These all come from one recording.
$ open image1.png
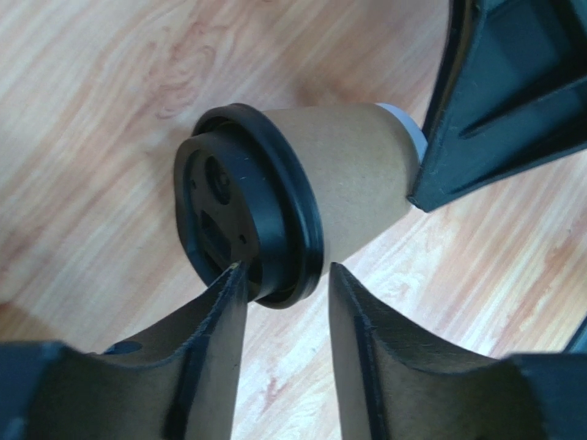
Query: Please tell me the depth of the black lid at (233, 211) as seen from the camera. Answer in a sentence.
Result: The black lid at (233, 211) sits about 14.5 centimetres away.
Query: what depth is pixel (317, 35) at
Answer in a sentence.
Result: It's roughly 23.0 centimetres from the lens.
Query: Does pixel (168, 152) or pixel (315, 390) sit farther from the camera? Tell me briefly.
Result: Pixel (315, 390), I'd say.
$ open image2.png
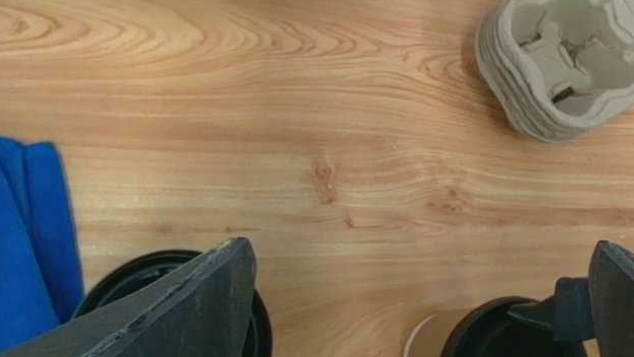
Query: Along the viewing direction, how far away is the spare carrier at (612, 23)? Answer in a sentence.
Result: The spare carrier at (612, 23) sits about 42.9 centimetres away.
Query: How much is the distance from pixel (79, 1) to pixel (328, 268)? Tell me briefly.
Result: Somewhere around 22.5 centimetres.
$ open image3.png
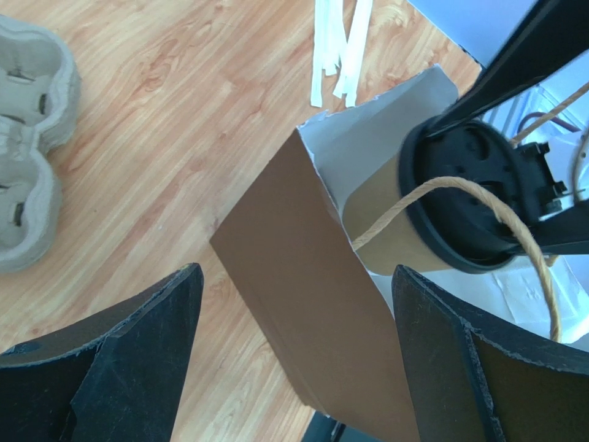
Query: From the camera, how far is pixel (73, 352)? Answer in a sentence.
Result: The camera is 7.0 centimetres from pixel (73, 352).
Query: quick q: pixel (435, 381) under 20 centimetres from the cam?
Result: yes
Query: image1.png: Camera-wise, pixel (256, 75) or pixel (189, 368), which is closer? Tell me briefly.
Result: Closer: pixel (189, 368)
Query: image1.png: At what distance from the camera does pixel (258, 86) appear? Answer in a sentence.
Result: The depth is 22.2 centimetres.
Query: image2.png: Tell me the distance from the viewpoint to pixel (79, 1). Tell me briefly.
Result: Estimated at 43.0 centimetres.
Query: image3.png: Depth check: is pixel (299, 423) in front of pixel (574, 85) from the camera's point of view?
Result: yes
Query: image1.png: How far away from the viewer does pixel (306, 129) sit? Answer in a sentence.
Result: The camera is 15.2 centimetres from pixel (306, 129).
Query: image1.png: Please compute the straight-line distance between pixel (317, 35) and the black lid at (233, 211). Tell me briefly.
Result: Looks like 13.9 centimetres.
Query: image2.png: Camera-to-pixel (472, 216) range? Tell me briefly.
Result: Somewhere near 45.7 centimetres.
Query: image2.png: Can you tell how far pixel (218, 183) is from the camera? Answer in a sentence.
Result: The depth is 42.4 centimetres.
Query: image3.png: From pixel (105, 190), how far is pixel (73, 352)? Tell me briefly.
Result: 38.2 centimetres
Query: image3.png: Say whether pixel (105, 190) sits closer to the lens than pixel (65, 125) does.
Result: no
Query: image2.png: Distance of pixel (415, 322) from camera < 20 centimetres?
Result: no
